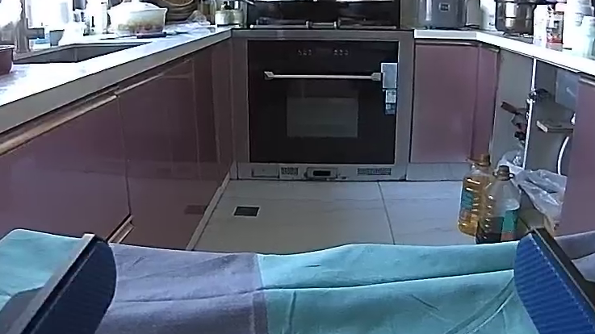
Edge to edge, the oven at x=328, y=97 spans 0.86 m.
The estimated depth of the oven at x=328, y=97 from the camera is 2.48 m.
